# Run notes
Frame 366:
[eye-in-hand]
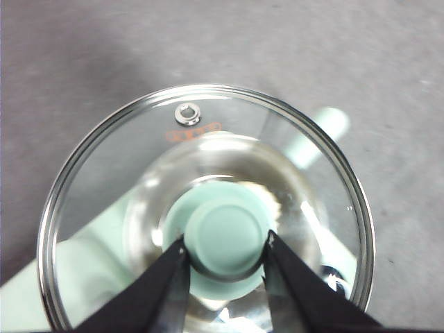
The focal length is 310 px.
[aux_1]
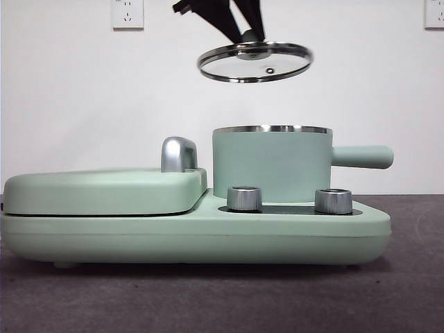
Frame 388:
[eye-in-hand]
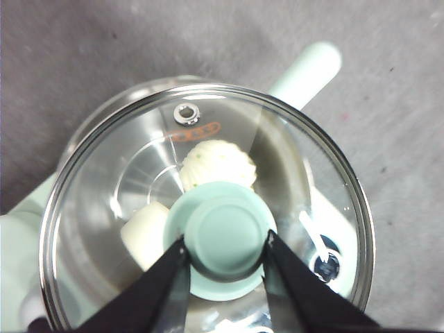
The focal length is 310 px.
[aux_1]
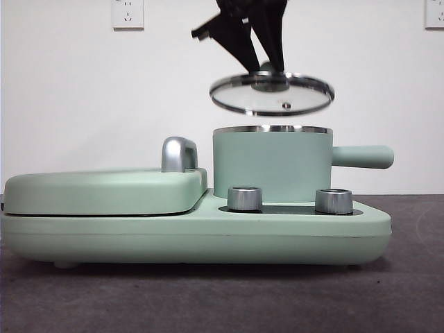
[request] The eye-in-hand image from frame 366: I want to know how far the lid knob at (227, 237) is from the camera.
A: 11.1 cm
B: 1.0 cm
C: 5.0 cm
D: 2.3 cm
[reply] A: 11.1 cm
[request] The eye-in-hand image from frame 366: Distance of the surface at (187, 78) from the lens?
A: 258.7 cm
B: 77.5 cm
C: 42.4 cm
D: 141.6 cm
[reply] C: 42.4 cm
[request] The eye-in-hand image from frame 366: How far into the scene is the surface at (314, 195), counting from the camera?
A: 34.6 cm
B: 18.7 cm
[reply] B: 18.7 cm
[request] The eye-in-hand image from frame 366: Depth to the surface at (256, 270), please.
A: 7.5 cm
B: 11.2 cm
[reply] B: 11.2 cm
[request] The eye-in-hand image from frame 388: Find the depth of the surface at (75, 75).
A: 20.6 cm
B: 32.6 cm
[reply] B: 32.6 cm
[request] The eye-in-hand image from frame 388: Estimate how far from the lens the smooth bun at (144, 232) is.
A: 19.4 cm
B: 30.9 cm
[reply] A: 19.4 cm
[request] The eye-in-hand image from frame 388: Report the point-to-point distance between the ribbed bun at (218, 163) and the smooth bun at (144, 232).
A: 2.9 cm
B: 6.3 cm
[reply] B: 6.3 cm
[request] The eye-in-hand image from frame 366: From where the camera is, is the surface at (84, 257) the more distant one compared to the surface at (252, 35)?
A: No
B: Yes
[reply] A: No
